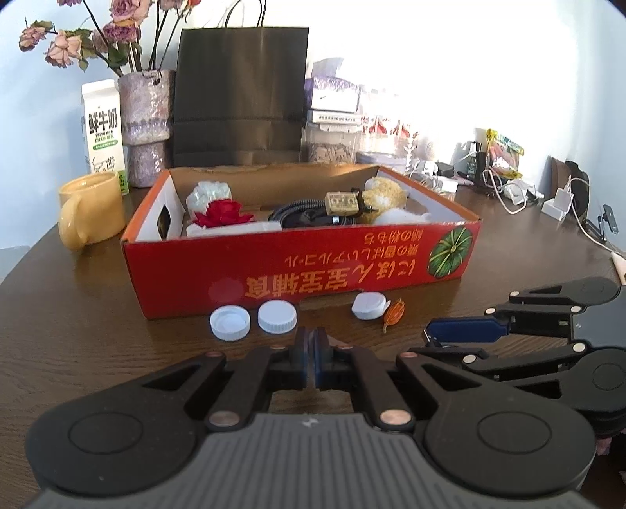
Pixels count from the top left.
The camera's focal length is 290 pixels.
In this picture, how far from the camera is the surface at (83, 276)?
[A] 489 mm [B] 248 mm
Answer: [B]
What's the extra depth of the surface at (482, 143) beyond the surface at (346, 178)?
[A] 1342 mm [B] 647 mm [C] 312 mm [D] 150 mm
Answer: [C]
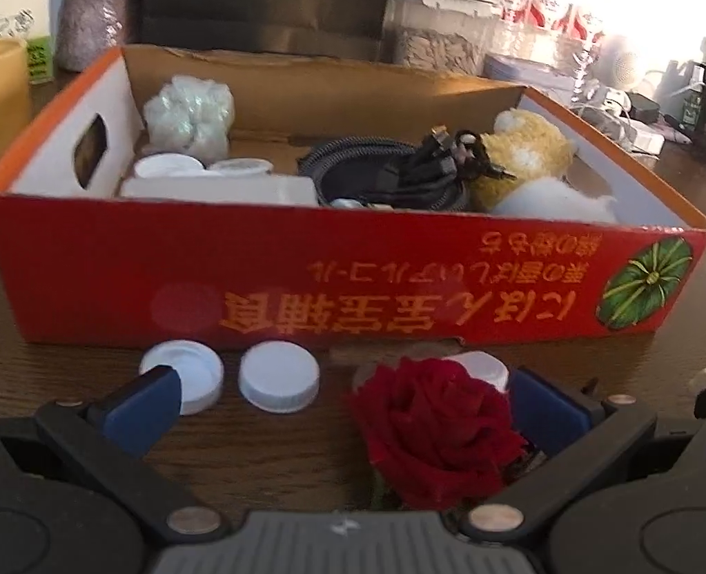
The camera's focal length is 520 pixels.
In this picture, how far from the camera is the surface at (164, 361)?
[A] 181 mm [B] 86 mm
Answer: [A]
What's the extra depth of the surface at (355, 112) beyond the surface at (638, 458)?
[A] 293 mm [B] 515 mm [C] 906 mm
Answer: [A]
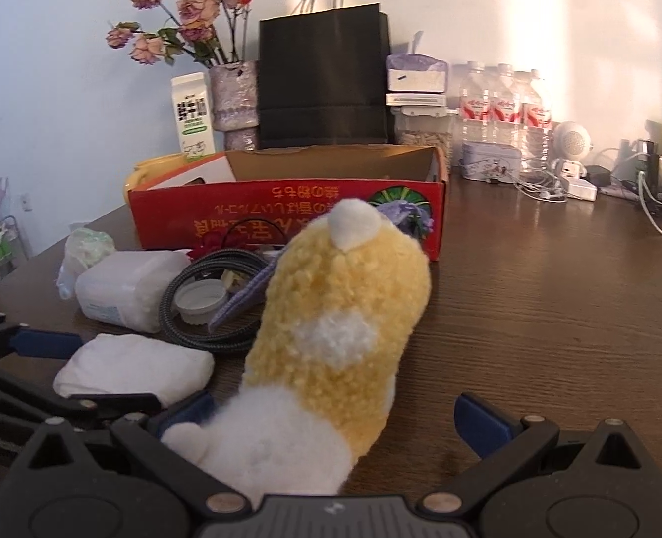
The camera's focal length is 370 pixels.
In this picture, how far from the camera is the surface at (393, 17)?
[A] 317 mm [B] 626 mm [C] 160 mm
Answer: [B]
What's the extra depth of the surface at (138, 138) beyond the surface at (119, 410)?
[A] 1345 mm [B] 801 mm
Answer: [B]
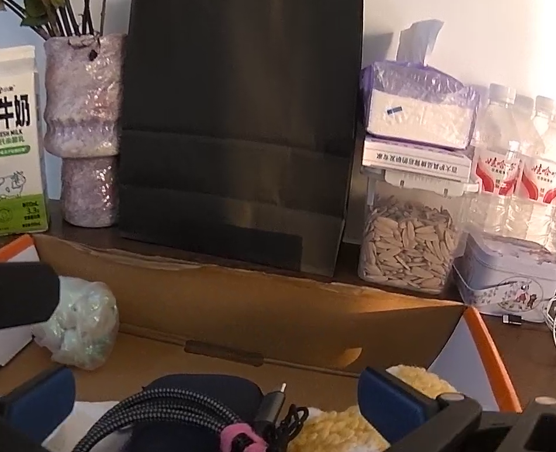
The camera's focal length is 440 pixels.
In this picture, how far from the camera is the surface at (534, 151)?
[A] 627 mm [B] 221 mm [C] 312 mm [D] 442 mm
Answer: [D]
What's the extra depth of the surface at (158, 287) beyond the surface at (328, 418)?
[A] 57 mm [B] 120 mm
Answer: [B]
